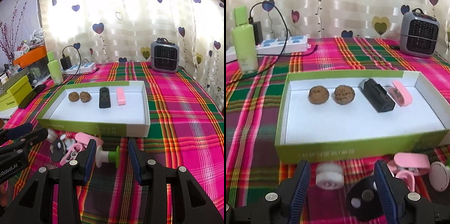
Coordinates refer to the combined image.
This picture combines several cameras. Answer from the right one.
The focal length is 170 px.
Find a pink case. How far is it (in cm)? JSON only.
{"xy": [401, 92], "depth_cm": 25.4}
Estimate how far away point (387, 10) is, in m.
0.501
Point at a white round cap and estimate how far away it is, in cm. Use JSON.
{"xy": [329, 176], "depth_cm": 14.8}
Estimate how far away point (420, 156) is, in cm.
17.0
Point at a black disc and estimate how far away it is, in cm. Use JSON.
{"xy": [361, 202], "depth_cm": 14.2}
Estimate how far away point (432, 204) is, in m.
0.067
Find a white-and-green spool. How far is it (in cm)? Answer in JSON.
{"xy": [442, 176], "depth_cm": 14.7}
